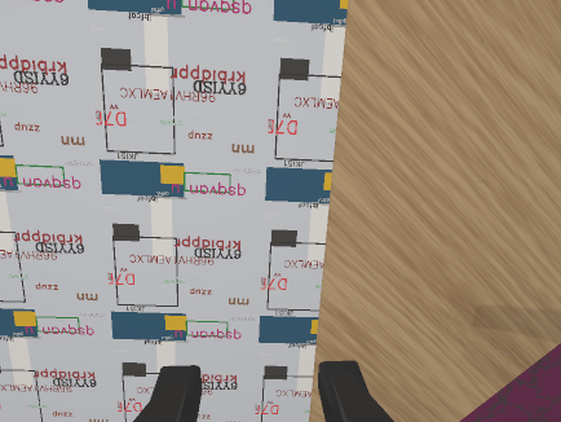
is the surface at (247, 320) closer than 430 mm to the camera Yep
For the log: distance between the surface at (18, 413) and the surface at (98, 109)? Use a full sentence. A straight line from the surface at (18, 413) to the surface at (98, 109) would be 146 mm long.
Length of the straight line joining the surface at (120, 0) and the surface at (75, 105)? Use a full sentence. The distance from the surface at (120, 0) to the surface at (75, 105) is 40 mm.
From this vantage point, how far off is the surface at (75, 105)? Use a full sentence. The depth of the surface at (75, 105) is 165 mm.
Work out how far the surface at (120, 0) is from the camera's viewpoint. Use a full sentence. The surface at (120, 0) has a depth from the camera of 158 mm.
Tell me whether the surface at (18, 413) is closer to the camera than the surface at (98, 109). Nope
